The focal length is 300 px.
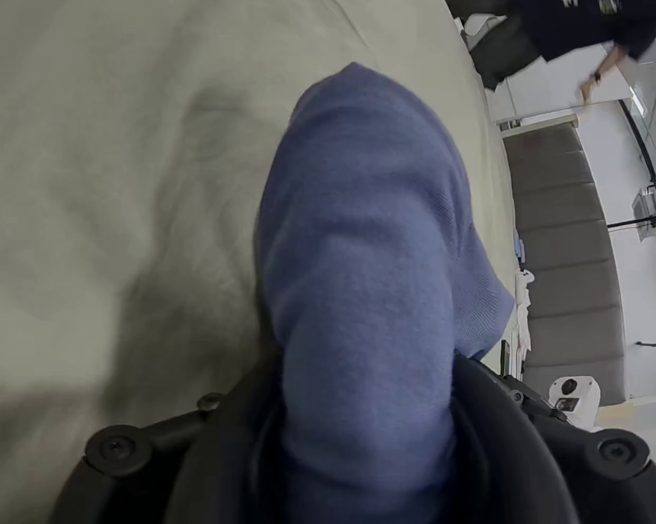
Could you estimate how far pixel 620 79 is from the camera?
4.749ft

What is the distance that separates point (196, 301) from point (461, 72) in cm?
73.0

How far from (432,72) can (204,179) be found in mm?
366

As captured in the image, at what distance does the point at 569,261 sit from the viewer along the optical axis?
0.791 metres

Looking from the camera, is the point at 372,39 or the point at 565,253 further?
the point at 565,253

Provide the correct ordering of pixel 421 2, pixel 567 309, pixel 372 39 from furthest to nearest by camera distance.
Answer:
pixel 567 309, pixel 421 2, pixel 372 39

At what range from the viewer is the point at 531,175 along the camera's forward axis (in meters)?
0.960

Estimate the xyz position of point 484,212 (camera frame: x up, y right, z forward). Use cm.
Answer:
(8.2, 27.8, 47.8)

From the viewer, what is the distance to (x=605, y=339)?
644mm

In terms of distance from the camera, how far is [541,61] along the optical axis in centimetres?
208.6

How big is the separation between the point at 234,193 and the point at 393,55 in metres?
0.219

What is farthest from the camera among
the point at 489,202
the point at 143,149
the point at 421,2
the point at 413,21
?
the point at 489,202

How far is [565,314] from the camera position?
0.752m

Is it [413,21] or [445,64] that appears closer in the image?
[413,21]

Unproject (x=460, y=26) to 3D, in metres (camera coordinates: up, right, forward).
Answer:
(1.921, 1.052, 1.747)

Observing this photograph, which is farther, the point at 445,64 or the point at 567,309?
the point at 567,309

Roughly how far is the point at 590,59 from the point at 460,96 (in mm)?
3128

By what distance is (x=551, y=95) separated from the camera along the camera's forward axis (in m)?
1.944

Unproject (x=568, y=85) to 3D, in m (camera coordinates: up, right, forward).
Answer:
(1.602, 2.266, 1.836)

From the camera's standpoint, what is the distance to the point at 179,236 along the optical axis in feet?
0.267

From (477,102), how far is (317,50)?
758mm

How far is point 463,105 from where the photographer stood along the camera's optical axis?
0.480 m

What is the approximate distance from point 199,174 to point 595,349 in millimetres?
1074
